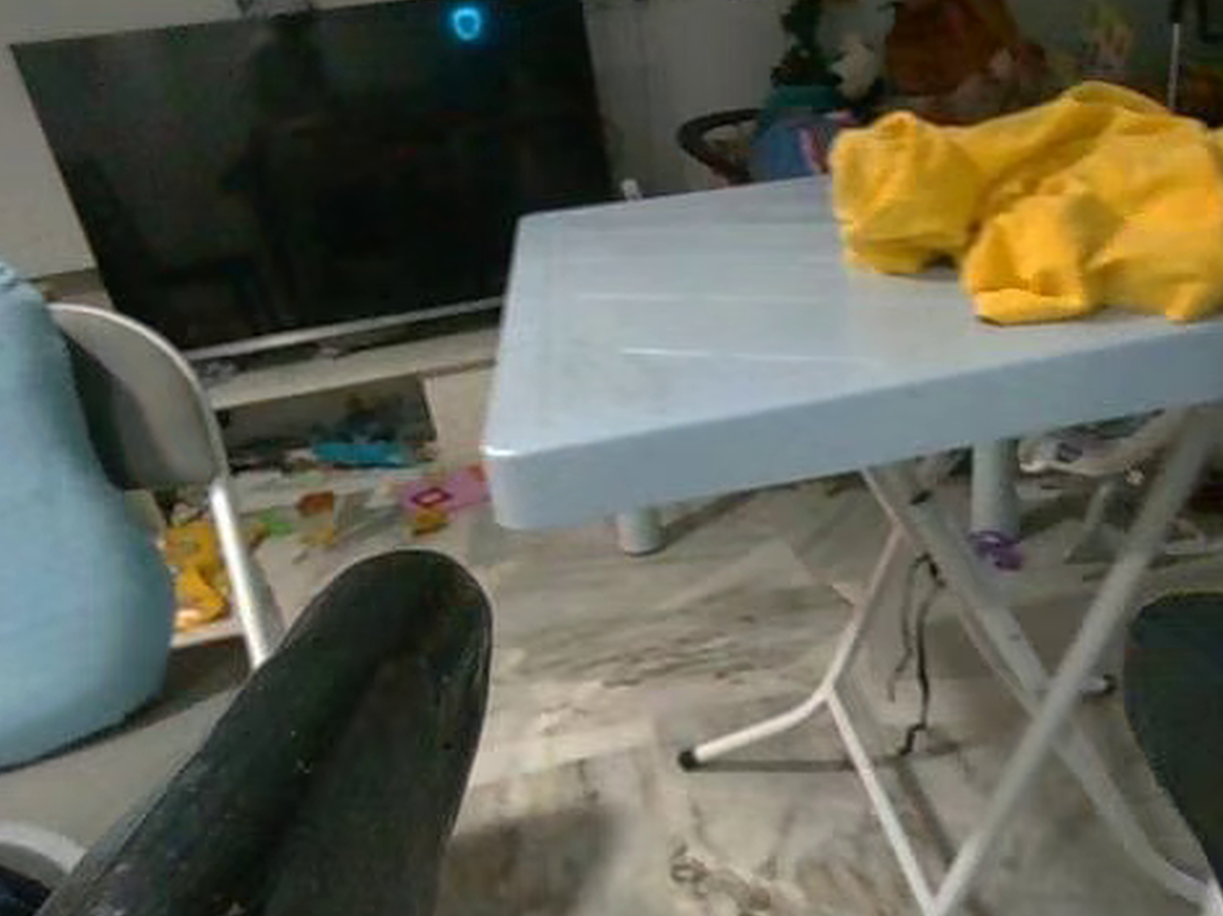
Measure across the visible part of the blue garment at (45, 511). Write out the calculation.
Real size ≈ 38.0 cm
Endpoints: (45, 308), (45, 753)
Size in pixels = 753 - 308 = 445 px
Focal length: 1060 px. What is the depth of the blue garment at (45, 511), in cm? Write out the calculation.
Depth = focal length * real size / size in pixels = 1060 * 38.0 / 445 = 90.5 cm
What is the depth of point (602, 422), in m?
0.535
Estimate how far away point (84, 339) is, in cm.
93.8
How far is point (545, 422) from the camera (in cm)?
54.4
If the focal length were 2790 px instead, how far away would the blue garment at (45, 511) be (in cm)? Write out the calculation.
Depth = focal length * real size / size in pixels = 2790 * 38.0 / 445 = 238.2 cm
